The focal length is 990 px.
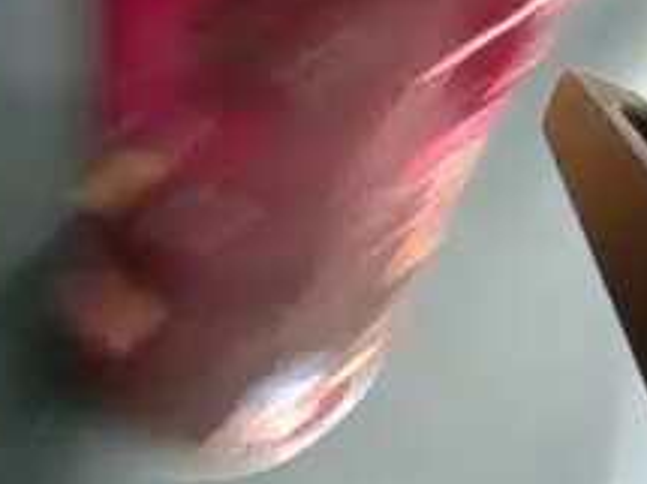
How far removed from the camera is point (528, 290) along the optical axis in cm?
23.6

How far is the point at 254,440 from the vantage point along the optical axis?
0.17 meters

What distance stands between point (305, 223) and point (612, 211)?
0.112 feet

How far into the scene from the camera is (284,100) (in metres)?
0.10

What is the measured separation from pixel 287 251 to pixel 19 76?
13.9 cm

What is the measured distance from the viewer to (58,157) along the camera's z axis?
224mm

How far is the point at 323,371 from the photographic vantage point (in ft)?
0.52

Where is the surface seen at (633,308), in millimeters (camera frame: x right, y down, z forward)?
(32, 7, 118)

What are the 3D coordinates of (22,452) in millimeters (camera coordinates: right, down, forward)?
(-58, 41, 190)

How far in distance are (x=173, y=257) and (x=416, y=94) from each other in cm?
3.9

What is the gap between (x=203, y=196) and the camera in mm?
111

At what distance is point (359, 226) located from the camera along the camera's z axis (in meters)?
0.12

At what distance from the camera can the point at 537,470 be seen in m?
0.21

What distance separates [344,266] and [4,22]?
0.15 meters

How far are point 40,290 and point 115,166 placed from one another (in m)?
0.10

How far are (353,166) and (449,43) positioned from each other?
0.060ft

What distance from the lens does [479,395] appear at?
0.22 m

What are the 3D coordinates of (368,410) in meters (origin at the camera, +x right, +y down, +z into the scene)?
(0.008, 0.034, 0.213)
